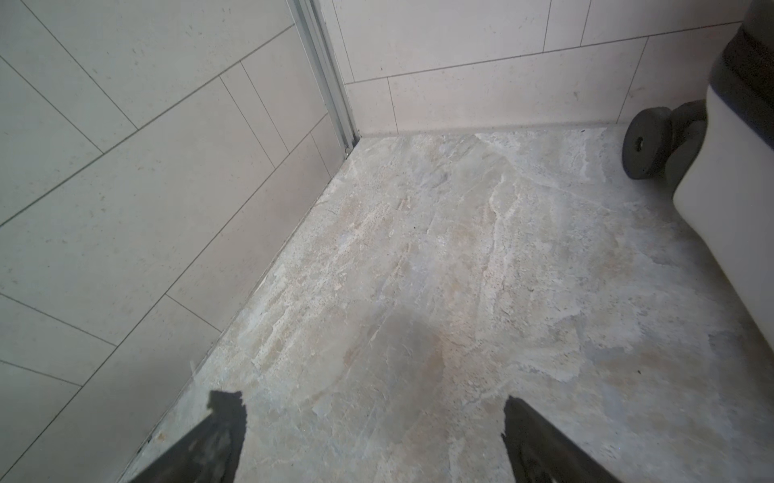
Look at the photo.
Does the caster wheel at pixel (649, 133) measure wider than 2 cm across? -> yes
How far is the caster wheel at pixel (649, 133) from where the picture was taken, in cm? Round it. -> That's 24 cm.
